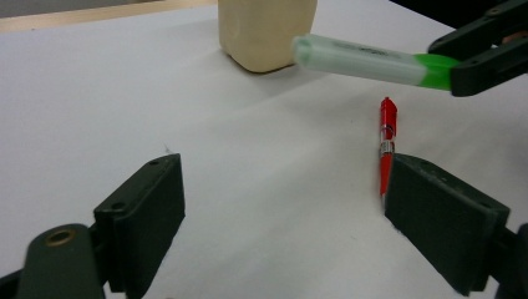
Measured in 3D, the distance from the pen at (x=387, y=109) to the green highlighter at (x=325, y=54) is 0.15 m.
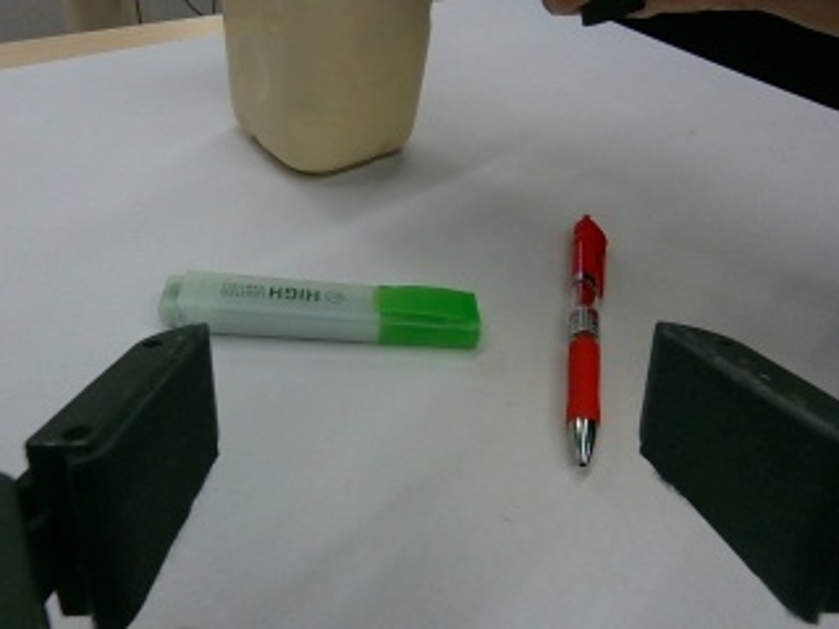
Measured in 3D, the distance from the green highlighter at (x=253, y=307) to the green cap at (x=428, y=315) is 0.07 m.
